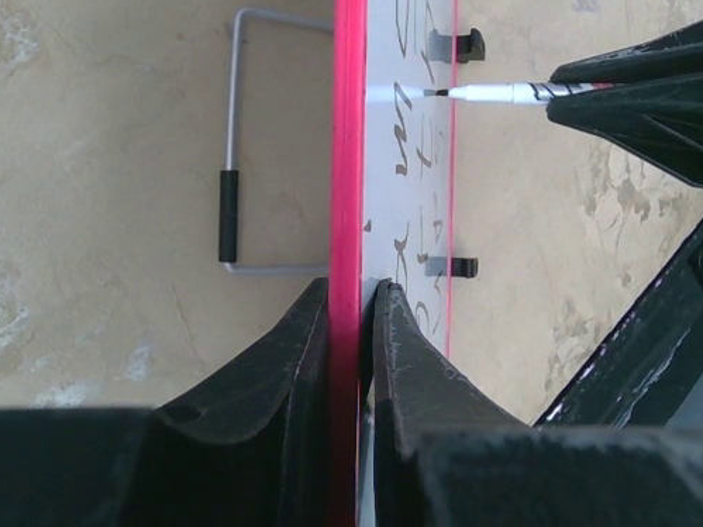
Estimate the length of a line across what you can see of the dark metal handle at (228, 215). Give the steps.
Actual span: about 5.2 cm
Edge pixels: (227, 261), (229, 171)
Span in pixels = sqrt((229 - 227)^2 + (261 - 171)^2) = 90 px
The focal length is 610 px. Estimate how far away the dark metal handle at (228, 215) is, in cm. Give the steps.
Depth = focal length * actual span / span in pixels = 610 * 5.2 / 90 = 35.2 cm
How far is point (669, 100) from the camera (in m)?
0.23
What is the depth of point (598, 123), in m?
0.26
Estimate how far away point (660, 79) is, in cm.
24.1
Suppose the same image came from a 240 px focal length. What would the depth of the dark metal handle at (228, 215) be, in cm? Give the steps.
Depth = focal length * actual span / span in pixels = 240 * 5.2 / 90 = 13.9 cm
